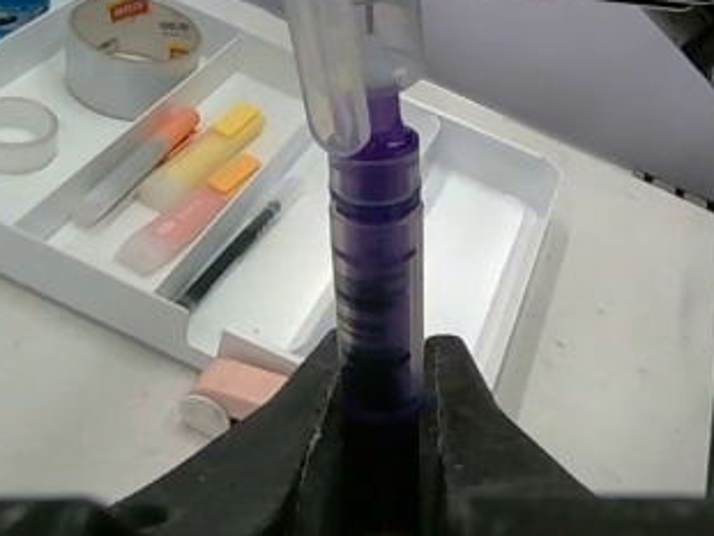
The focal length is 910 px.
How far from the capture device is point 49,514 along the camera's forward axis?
40 mm

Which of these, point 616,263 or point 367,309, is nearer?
point 367,309

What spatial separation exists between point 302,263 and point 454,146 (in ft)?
0.544

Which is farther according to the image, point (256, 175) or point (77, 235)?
point (256, 175)

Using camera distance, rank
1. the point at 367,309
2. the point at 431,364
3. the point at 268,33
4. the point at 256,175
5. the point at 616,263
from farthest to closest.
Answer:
the point at 268,33, the point at 616,263, the point at 256,175, the point at 431,364, the point at 367,309

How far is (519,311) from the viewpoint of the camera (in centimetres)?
54.4

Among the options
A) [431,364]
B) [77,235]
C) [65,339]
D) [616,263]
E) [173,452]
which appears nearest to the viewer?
[431,364]

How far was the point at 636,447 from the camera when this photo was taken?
0.519 meters

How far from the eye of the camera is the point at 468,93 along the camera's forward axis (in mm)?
809

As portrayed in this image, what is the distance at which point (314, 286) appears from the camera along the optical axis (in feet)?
1.771

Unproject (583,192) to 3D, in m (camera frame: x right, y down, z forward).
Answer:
(0.178, -0.060, 0.697)

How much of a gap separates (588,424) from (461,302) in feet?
0.352

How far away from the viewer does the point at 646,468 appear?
0.508 m

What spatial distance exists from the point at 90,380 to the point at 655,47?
521 millimetres

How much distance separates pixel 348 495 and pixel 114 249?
0.429m

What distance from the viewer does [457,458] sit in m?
0.091

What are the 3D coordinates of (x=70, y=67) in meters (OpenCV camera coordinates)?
(-0.185, -0.130, 0.599)

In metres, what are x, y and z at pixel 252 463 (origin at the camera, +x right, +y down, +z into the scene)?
(-0.010, 0.019, 0.092)

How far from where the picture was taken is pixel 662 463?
514 millimetres

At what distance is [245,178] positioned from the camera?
0.570 meters

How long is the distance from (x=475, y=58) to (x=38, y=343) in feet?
1.552

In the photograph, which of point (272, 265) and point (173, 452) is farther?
point (272, 265)

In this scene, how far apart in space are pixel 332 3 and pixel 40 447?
1.274 feet
